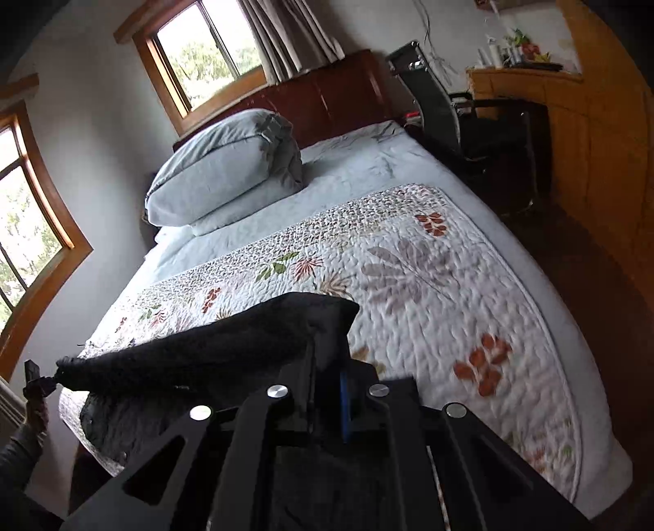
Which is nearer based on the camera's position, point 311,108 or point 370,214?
point 370,214

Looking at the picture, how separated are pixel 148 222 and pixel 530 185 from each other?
302.4cm

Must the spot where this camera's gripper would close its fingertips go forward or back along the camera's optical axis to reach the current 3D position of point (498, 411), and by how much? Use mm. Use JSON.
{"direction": "forward", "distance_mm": 62}

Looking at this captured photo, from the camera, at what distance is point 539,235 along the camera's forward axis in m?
0.861

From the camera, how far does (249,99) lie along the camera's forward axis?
154.6 centimetres

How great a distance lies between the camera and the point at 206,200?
0.993 metres

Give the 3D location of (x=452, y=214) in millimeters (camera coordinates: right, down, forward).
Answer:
(270, -136, 480)

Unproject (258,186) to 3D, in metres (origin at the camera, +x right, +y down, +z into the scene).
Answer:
(-0.293, -0.391, 0.994)

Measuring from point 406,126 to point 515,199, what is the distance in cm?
84.8

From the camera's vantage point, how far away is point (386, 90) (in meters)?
1.427

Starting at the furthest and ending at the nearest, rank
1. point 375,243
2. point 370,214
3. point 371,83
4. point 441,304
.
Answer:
point 371,83 > point 370,214 > point 375,243 > point 441,304

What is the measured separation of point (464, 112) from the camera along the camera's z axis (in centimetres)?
109.6

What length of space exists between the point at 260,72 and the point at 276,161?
125.6cm

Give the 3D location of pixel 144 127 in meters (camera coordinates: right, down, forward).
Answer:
(-1.822, -1.502, 1.644)

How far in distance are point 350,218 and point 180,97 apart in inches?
91.73

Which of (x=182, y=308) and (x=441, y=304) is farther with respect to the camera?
(x=182, y=308)

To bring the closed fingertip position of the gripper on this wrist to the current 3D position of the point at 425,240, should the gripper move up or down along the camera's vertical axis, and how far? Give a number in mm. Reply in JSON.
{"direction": "up", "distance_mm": 107}

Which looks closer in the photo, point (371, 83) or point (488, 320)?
point (488, 320)

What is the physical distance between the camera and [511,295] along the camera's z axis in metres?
0.283

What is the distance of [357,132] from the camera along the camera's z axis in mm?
1493

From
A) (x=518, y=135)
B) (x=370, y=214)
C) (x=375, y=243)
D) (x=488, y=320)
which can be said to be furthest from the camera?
(x=518, y=135)

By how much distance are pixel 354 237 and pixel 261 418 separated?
0.527m

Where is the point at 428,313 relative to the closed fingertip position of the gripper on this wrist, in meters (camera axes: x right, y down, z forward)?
(0.141, 0.013, 0.198)

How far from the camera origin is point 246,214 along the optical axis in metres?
1.057

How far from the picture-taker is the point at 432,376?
0.865 feet

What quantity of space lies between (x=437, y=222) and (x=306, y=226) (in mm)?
375

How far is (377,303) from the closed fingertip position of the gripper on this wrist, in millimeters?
264
